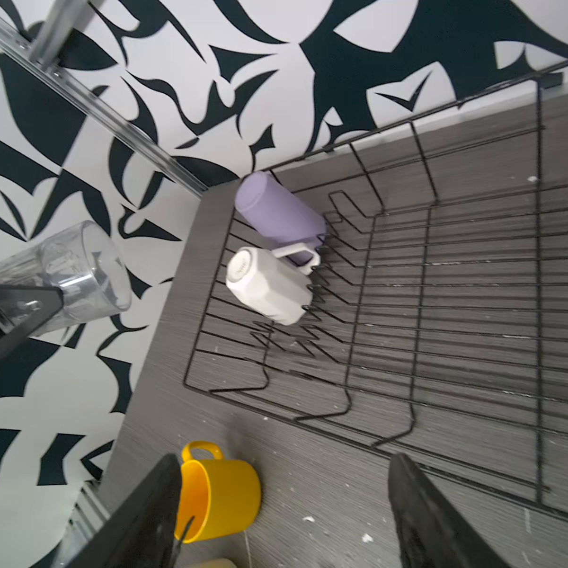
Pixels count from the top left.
1. how long is the thing, the lilac tumbler
0.133 meters
